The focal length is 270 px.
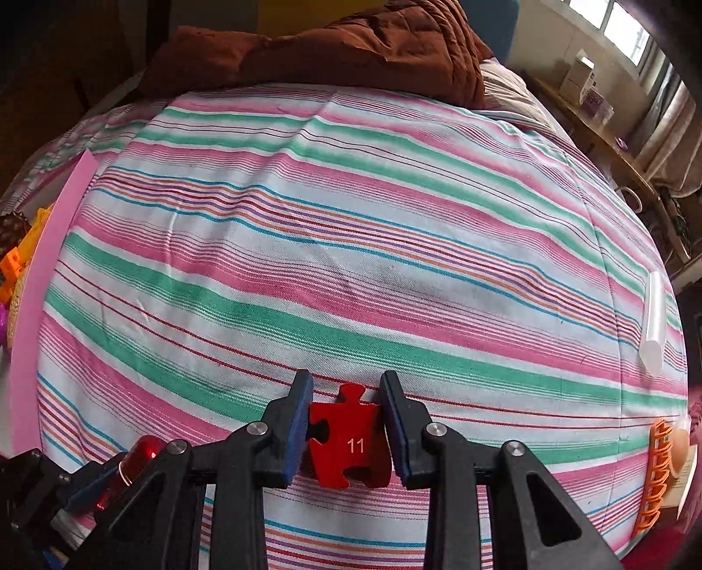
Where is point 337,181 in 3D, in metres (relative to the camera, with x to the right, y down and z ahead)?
(-0.005, -0.084, 0.168)

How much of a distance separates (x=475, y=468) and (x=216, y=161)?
0.235m

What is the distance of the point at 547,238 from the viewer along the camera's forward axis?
17.0 centimetres

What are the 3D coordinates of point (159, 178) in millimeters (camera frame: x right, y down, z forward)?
(-146, -101, 158)

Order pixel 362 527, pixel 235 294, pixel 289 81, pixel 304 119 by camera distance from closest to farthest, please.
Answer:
pixel 362 527 → pixel 235 294 → pixel 304 119 → pixel 289 81

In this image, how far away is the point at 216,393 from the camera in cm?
10.9

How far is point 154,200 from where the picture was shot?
0.490 feet

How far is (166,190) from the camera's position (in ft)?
0.502

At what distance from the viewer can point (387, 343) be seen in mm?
128

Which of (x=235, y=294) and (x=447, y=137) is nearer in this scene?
(x=235, y=294)

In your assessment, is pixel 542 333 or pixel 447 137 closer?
pixel 542 333

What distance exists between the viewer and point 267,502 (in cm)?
9.2

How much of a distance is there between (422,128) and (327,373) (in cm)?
22.8

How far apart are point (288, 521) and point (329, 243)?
0.143 m

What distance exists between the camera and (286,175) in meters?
0.165

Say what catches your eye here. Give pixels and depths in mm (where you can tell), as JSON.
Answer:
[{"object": "clear tube", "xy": [654, 325]}, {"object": "red tube", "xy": [141, 456], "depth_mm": 87}, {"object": "orange rack", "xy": [656, 474]}]

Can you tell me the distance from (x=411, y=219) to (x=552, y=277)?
11.7 cm

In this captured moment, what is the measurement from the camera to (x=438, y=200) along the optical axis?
0.171 meters
